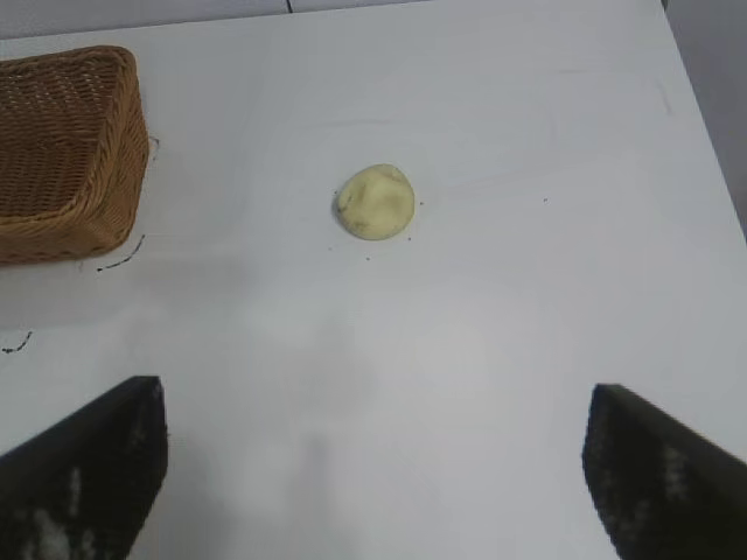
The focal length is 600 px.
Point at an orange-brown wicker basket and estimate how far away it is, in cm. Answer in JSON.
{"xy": [74, 134], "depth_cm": 56.5}
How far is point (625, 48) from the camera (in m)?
0.582
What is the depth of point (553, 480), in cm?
38.4
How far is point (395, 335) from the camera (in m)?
0.447
